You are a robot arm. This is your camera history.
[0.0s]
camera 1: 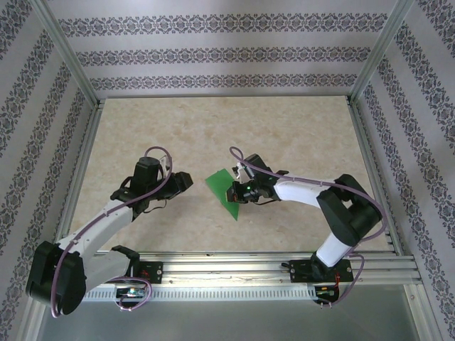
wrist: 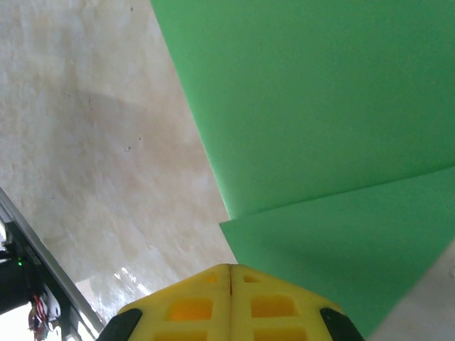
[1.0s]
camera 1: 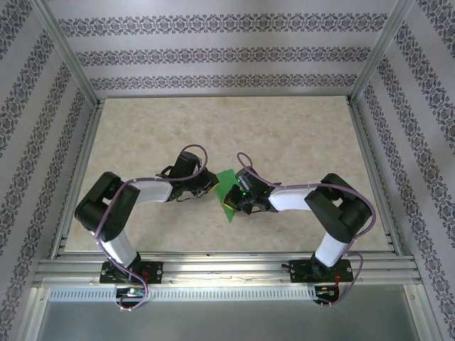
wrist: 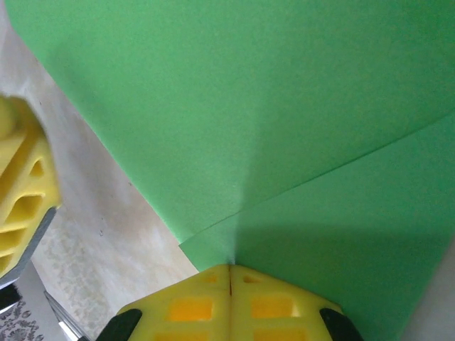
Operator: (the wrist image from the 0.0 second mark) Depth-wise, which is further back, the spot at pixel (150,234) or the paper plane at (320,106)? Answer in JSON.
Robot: {"value": "spot at pixel (150,234)"}
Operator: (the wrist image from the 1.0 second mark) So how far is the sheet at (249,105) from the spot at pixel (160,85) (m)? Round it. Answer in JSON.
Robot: {"value_m": 0.03}
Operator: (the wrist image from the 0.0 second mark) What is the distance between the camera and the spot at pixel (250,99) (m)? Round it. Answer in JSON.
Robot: {"value_m": 0.12}
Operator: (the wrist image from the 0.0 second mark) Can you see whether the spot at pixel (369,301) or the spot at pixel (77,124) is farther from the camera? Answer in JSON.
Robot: {"value": "spot at pixel (77,124)"}
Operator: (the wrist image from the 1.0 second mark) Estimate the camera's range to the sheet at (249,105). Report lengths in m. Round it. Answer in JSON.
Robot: {"value_m": 0.07}
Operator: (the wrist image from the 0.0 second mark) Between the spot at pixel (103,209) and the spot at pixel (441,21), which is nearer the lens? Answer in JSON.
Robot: {"value": "spot at pixel (441,21)"}
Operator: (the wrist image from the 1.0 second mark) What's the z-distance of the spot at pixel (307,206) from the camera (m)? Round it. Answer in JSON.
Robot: {"value_m": 0.07}
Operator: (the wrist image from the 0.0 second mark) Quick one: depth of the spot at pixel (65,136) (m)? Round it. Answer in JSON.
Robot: {"value_m": 0.25}
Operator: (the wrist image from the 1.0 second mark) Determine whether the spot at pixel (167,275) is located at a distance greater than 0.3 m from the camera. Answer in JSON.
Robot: {"value": false}
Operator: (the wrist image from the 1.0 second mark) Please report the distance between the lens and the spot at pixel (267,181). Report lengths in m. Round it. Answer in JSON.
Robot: {"value_m": 0.07}
